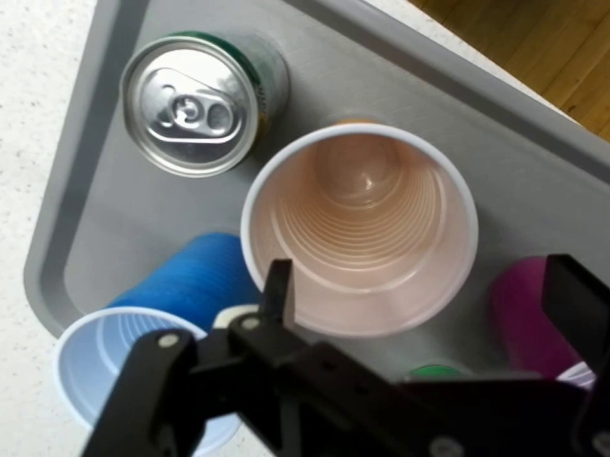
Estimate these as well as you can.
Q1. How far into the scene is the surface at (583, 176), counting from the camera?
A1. 28.0 centimetres.

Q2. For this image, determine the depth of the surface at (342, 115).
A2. 28.0 centimetres.

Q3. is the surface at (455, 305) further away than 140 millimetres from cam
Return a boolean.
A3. True

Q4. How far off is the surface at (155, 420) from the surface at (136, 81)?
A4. 13.7 centimetres.

